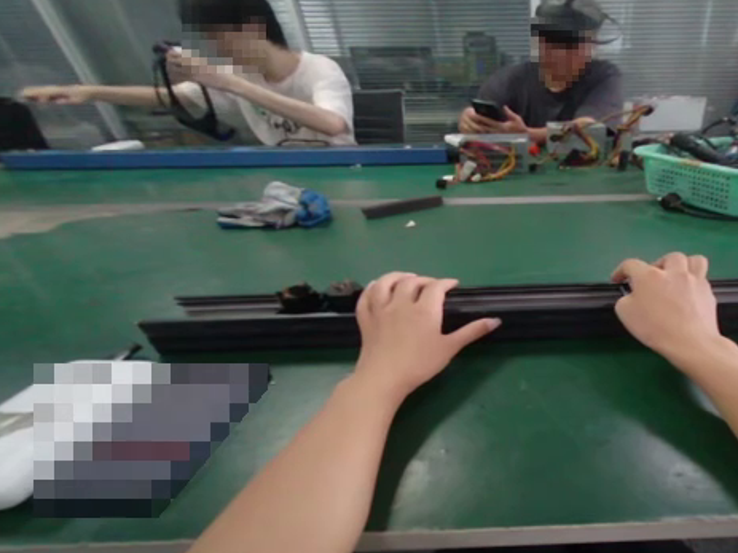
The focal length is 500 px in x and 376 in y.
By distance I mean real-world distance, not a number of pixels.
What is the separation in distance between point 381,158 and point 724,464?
1.27 metres

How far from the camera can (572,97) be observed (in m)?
1.65

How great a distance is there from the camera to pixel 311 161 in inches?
56.55

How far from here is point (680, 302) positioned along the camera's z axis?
308 mm

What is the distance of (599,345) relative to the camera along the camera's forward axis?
0.38 metres

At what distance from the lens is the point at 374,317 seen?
16.26 inches

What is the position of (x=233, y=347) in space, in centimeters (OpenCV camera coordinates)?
(-10.9, 8.4, 48.1)

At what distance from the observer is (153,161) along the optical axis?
5.170 ft

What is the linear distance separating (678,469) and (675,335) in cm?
11.6

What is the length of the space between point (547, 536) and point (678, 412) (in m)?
0.14

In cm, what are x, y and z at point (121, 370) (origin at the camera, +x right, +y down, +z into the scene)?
(-17.5, 9.8, 44.3)

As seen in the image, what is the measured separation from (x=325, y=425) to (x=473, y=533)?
0.11 meters

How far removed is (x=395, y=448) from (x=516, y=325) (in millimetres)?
172

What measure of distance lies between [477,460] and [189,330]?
299mm

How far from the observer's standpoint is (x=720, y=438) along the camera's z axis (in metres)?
0.25

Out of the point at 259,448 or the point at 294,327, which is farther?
the point at 294,327

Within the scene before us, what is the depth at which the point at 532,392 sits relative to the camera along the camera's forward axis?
1.127 feet

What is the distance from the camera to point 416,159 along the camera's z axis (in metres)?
1.33

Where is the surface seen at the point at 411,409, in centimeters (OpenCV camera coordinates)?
(2.8, 12.7, 35.8)
